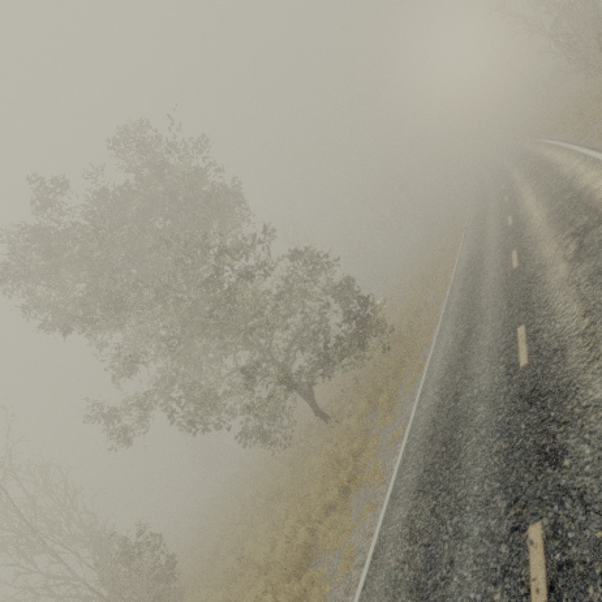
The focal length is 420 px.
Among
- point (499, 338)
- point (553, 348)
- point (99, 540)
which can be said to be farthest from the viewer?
point (99, 540)

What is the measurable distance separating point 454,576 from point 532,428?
2296mm

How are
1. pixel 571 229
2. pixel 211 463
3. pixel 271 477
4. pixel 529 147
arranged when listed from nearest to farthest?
pixel 571 229
pixel 271 477
pixel 529 147
pixel 211 463

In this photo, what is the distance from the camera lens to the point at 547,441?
5.27 meters

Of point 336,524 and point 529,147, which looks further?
point 529,147

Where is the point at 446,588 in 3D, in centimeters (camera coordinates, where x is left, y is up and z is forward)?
(-180, -355, 489)

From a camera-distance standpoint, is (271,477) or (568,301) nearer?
(568,301)

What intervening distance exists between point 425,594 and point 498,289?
8916mm

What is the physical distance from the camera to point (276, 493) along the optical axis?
55.4 feet

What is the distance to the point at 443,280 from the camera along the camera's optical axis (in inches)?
848

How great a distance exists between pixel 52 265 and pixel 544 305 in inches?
588

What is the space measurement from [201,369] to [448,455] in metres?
14.3

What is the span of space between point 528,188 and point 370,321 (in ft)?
34.9

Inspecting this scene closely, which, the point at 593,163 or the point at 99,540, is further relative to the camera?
the point at 99,540

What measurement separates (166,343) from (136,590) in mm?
10084

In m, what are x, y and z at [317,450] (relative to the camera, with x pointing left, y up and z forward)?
(-0.73, -6.29, 17.25)

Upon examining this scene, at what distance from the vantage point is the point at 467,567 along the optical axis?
4849 millimetres

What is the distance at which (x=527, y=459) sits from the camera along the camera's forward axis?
535cm

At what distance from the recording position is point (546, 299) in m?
8.59

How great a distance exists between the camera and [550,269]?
9664mm

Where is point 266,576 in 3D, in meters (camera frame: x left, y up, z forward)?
(0.89, -7.34, 10.87)

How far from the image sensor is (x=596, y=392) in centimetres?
519

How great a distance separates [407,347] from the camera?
17499mm
